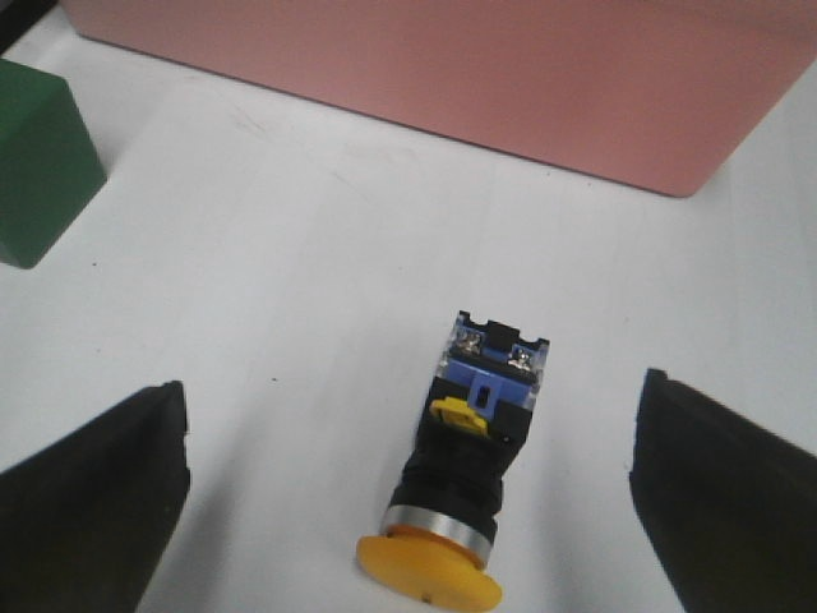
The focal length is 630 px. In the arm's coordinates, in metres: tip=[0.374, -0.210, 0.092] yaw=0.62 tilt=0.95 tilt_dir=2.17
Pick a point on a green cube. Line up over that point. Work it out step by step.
Green cube: at (52, 173)
Going straight down, the gripper lands at: (396, 518)
Gap right in the picture ≈ -0.115 m
Gap up in the picture ≈ 0.108 m
Picture right, in the arm's axes = (cos(yaw), sin(yaw)) = (cos(0.62), sin(0.62)) = (0.814, 0.581)
Picture up, in the arm's axes = (-sin(yaw), cos(yaw)) = (-0.581, 0.814)
Move = gap right * picture right + gap up * picture up = -0.115 * (0.814, 0.581) + 0.108 * (-0.581, 0.814) = (-0.156, 0.021) m
Goal = tip + move = (0.374, -0.210) + (-0.156, 0.021) = (0.218, -0.189) m
Length of the move = sqrt((-0.156)^2 + 0.021^2) = 0.157 m
Lined up to begin with (within 0.02 m)? 0.157 >= 0.02, so no
